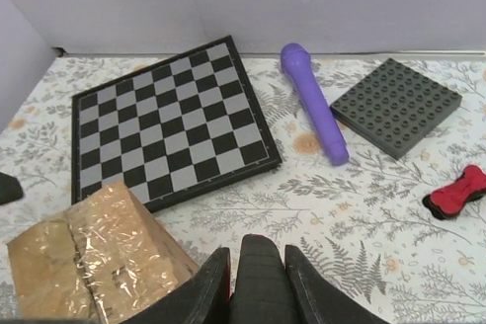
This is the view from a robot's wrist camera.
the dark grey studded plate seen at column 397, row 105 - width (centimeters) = 13.0
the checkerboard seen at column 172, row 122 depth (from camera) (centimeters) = 61.8
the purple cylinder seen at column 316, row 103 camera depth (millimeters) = 558
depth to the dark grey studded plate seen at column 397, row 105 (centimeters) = 53.5
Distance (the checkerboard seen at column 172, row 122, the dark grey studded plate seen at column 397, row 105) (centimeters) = 34.1
